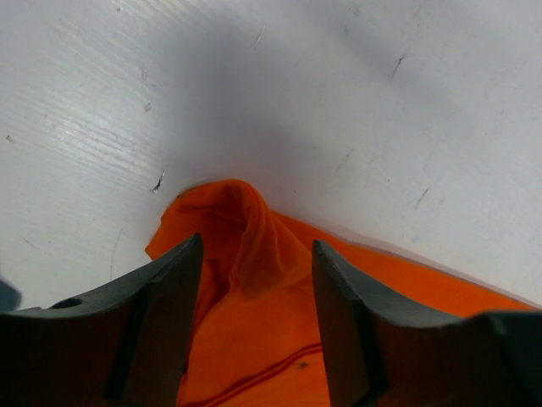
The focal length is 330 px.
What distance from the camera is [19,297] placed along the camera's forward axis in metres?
0.191

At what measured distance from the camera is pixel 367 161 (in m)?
0.199

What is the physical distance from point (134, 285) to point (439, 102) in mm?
188

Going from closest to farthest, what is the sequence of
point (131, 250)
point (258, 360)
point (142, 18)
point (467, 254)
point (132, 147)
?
point (142, 18) < point (132, 147) < point (131, 250) < point (258, 360) < point (467, 254)

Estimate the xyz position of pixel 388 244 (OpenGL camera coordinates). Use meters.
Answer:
(0.082, -0.027, -0.229)

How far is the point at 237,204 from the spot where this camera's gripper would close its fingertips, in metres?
0.031

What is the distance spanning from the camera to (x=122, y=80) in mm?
154

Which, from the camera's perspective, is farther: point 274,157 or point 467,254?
point 467,254

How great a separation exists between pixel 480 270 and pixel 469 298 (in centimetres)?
2.3

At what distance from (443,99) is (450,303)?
0.159 m

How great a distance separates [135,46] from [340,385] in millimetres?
157

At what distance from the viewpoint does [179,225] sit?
178 mm

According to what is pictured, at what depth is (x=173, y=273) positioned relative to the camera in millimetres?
105

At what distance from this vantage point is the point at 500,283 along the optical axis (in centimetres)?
27.2

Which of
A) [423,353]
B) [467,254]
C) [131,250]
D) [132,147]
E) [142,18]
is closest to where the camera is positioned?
[423,353]

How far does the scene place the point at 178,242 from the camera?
0.180 meters

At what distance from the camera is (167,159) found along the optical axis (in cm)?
17.4

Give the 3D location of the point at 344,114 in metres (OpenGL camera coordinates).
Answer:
(0.041, 0.051, -0.183)

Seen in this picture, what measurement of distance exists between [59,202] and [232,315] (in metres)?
0.117

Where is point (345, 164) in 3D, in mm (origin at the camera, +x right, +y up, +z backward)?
(45, 25, -196)

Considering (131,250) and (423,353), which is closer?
(423,353)

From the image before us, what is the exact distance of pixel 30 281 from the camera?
0.188m

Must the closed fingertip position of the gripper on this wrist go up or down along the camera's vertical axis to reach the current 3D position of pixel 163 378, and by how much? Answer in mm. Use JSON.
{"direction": "down", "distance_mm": 34}

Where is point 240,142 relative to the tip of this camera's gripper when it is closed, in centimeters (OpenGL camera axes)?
(-1.0, 5.2, -2.9)

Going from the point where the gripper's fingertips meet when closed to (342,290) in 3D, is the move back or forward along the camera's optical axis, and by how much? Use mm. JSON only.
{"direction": "back", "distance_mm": 61}

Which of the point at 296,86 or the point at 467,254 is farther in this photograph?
the point at 467,254

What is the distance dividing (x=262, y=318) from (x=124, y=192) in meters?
0.118
